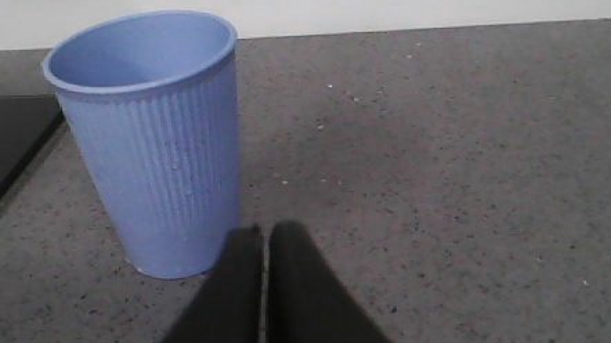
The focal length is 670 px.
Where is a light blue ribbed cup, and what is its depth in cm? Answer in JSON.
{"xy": [147, 91], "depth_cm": 25.4}
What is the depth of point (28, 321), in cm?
30.4
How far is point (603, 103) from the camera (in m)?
0.410
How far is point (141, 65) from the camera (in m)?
0.331
